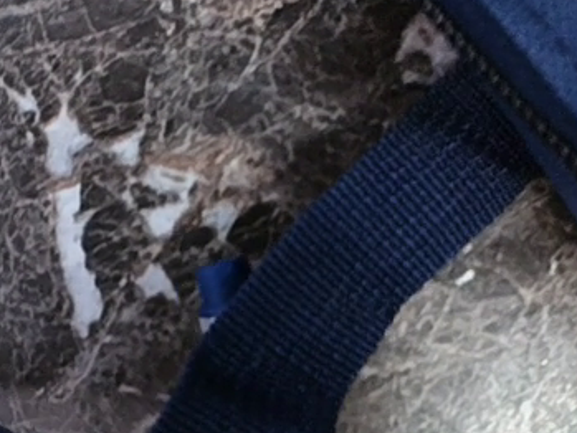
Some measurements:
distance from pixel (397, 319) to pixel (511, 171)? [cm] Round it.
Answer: Around 3 cm.
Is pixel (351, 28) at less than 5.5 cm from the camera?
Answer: nope
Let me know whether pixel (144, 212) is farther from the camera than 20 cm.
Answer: nope
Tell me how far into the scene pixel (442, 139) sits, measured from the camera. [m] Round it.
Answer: I'd say 0.09 m.
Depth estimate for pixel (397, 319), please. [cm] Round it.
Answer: Maybe 9 cm.
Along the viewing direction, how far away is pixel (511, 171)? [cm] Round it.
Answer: I'd say 9 cm.
